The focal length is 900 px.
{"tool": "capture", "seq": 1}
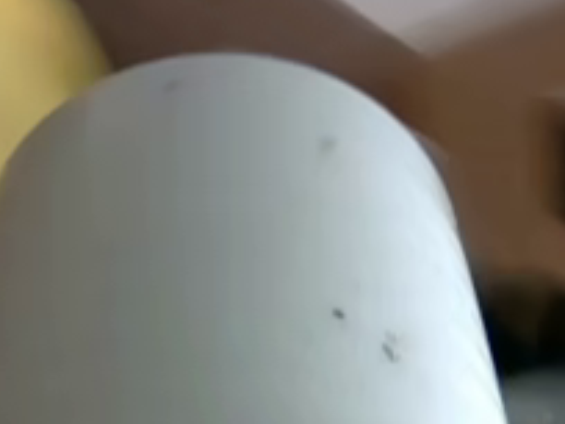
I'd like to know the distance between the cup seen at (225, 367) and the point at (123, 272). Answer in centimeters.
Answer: 1.5
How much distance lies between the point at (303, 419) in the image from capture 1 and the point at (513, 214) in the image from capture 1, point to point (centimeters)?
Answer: 95.8
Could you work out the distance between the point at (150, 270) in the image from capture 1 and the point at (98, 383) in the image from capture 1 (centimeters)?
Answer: 1.4
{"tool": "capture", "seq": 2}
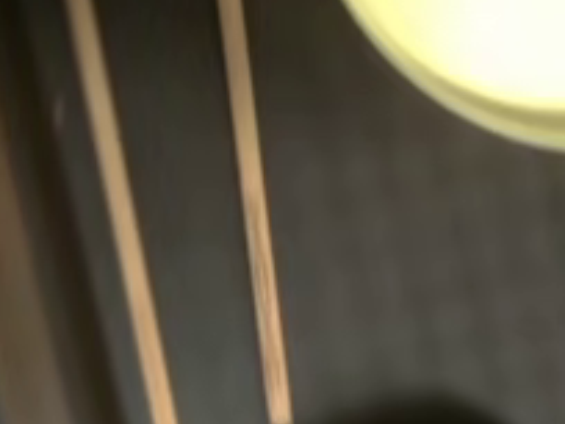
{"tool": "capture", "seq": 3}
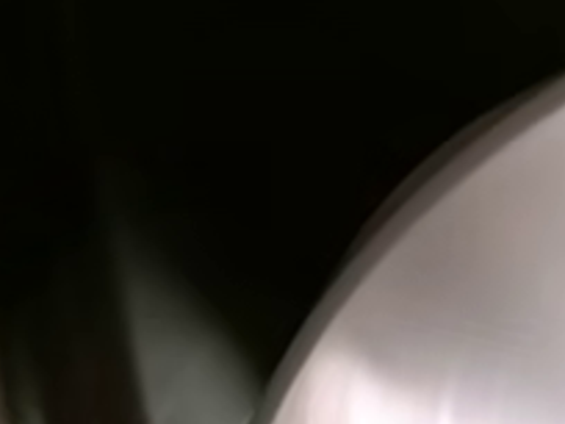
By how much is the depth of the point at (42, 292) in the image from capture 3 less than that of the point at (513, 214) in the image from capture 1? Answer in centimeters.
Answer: 88.4
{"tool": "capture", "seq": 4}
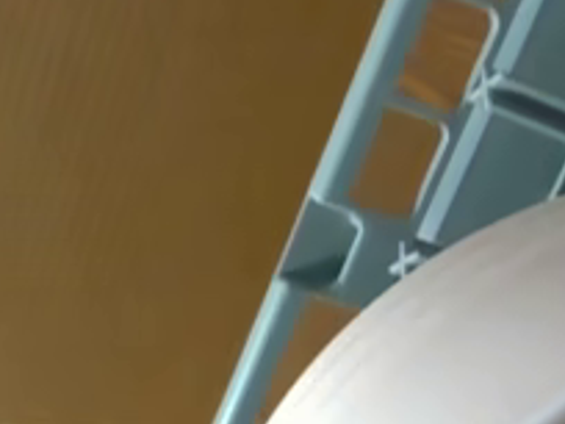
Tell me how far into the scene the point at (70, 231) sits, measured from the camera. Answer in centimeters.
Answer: 48.0
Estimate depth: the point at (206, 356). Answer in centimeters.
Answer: 53.5
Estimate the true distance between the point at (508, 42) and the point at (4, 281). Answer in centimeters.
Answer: 29.5
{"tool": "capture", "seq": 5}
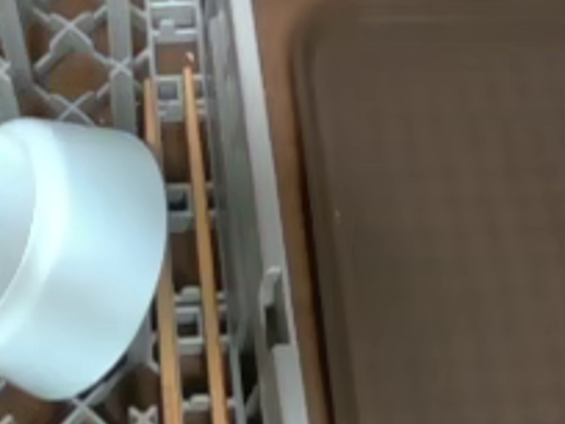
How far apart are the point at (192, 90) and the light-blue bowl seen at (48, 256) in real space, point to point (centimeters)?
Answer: 18.5
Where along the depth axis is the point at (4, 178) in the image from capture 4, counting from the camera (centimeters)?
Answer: 45.9
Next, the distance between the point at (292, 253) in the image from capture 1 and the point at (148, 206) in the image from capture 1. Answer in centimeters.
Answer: 1.5
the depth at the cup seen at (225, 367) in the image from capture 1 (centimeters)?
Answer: 7.6
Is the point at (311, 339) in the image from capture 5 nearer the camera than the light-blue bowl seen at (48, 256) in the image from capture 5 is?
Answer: No.
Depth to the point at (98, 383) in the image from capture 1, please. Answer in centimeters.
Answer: 7.5
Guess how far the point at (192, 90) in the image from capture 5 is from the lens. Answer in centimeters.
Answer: 48.0
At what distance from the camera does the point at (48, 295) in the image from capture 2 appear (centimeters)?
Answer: 27.2
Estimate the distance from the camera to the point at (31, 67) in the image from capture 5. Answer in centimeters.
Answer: 47.6
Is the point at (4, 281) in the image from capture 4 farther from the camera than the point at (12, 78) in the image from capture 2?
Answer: Yes.
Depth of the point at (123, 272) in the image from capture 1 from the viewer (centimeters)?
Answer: 8.4
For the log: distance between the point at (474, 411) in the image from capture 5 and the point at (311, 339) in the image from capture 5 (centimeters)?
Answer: 8.5
